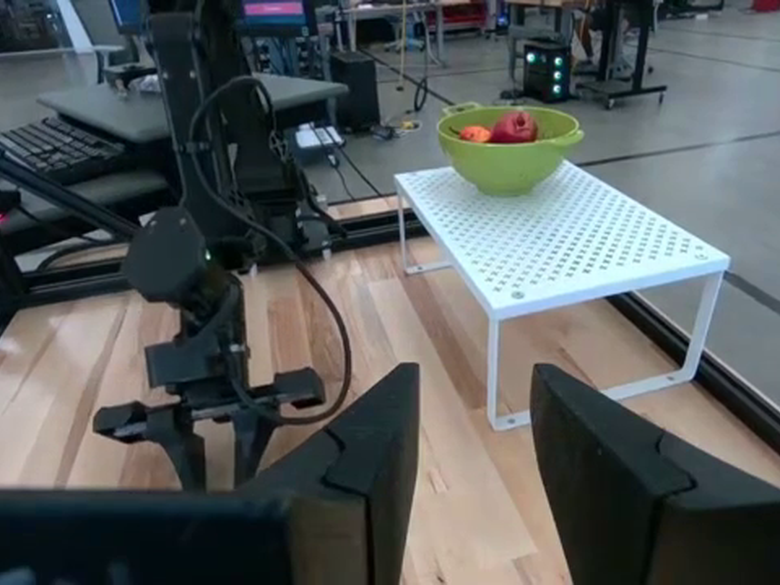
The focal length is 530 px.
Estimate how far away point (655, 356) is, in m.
0.552
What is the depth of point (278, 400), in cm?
43.5
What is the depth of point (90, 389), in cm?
54.8
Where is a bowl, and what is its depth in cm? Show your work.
Pixel: (502, 168)
Opposite edges: (443, 146), (566, 155)
Size in the image = √((566 − 443)² + (155 − 146)²) = 123 px
Physical size ≈ 12.5 cm
Distance = focal length × physical size ÷ size in the image = 530 × 12.5 ÷ 123 = 53.9 cm
